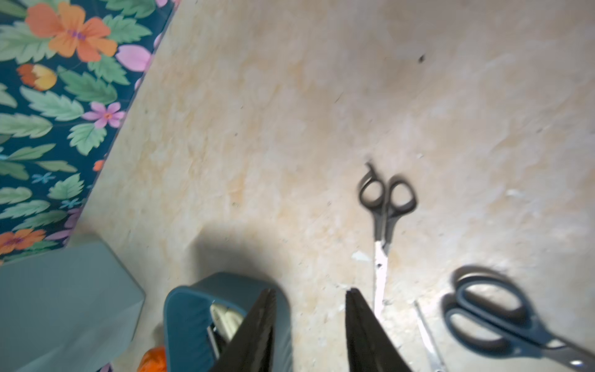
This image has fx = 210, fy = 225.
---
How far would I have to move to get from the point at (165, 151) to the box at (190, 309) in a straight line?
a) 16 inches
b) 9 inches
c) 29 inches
b)

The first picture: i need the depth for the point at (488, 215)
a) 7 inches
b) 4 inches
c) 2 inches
a)

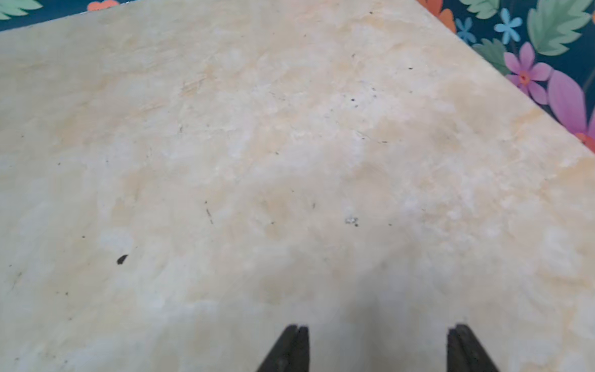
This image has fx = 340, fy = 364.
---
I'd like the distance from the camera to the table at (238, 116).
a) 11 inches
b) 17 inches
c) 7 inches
a)

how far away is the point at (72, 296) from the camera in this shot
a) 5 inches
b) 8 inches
b)

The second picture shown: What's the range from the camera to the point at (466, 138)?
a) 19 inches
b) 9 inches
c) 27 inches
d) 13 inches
b)

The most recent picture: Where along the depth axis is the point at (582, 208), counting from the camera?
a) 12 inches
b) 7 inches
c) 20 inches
b)

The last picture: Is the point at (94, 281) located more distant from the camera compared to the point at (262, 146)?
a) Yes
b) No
b)

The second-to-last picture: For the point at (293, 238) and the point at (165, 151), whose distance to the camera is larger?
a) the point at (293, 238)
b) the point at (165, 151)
b)

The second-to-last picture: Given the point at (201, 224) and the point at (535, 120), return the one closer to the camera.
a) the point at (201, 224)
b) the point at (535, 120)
b)

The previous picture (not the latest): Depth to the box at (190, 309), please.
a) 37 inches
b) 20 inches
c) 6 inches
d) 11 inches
d)

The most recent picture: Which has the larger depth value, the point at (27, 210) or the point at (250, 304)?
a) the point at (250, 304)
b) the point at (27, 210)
b)

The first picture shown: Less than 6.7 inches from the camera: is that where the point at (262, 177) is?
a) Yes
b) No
b)

